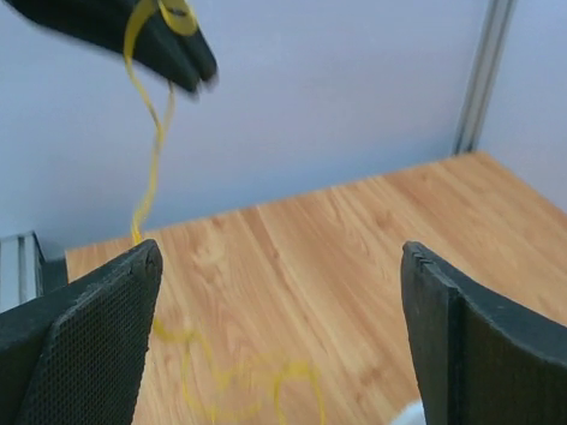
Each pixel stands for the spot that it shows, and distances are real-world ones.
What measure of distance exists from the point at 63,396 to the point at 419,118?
0.84 metres

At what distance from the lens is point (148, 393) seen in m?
0.54

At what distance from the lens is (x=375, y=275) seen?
0.67 metres

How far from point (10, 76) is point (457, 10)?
62.0 cm

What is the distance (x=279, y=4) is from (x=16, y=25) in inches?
12.09

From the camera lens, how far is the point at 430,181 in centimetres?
83.6

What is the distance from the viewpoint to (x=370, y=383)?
0.55 m

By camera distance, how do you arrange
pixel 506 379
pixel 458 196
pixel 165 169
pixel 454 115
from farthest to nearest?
pixel 454 115, pixel 458 196, pixel 165 169, pixel 506 379

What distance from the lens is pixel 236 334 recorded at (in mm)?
600

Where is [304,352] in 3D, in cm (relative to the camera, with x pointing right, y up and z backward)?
(2.4, -15.5, -58.1)

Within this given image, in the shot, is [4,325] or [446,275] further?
[446,275]

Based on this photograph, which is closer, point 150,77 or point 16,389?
point 16,389

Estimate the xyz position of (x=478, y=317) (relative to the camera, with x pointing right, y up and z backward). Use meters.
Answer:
(0.034, -0.018, -0.088)

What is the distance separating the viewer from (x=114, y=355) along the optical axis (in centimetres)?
11.3

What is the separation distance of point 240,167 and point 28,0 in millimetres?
590

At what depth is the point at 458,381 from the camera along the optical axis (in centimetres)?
9.6

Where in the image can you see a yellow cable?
[155, 148]

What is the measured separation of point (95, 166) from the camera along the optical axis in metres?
0.69
